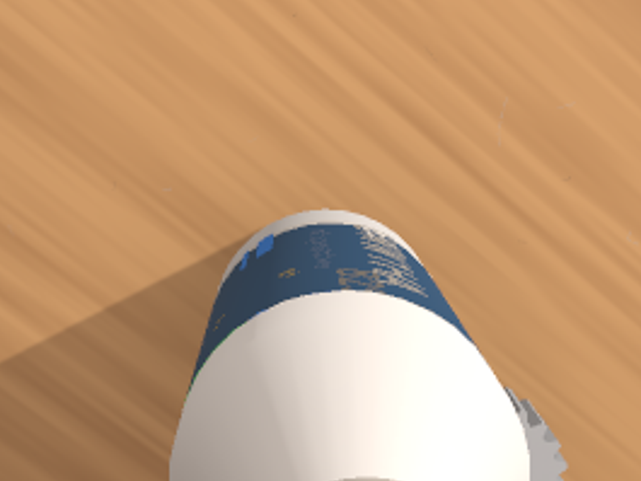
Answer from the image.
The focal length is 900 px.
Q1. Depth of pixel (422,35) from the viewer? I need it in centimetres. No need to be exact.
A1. 21

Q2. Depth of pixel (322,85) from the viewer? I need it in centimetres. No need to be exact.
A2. 21

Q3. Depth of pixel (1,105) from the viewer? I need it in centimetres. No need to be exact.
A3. 21

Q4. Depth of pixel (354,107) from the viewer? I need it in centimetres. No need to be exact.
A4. 21

